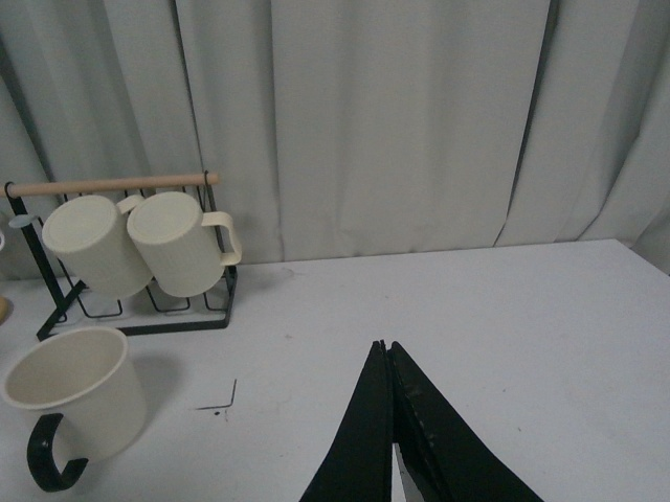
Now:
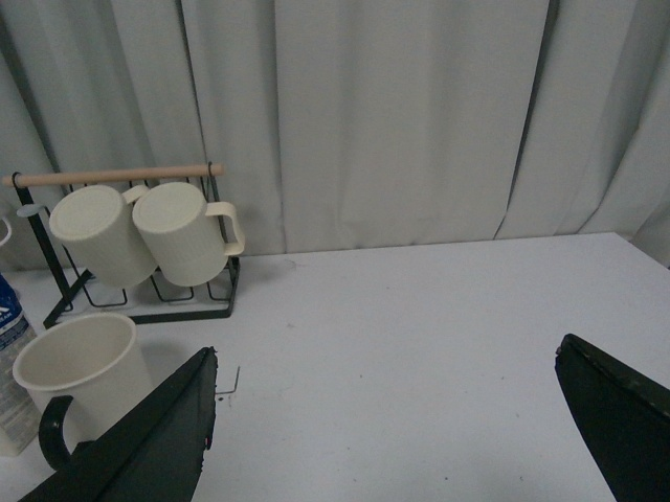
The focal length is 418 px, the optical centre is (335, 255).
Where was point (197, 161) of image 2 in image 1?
[193, 170]
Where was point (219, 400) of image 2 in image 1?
[215, 414]
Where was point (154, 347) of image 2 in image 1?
[149, 359]
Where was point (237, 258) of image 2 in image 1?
[234, 267]
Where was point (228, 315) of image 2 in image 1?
[225, 325]
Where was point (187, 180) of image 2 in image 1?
[184, 189]
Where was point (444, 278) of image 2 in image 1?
[444, 287]
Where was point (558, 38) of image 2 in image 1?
[558, 44]
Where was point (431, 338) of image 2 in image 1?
[431, 349]
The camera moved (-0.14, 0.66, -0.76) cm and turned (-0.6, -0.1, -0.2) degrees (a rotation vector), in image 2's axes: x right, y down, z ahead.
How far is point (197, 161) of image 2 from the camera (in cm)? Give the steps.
Same point in image 1: (193, 170)
Lens distortion: small
With the camera's turn undone = (193, 170) rotated by (0.6, 0.1, 0.2) degrees = (194, 165)
Parallax in y = 165 − 161 = 4 px, too small to triangulate
Depth by eye ≈ 54.0 cm
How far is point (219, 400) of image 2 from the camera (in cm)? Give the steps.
Same point in image 1: (215, 414)
Lens distortion: small
With the camera's turn undone = (215, 414) rotated by (0.6, 0.1, 0.2) degrees = (216, 409)
Parallax in y = 409 − 400 = 9 px, too small to triangulate
Depth by eye ≈ 41.7 cm
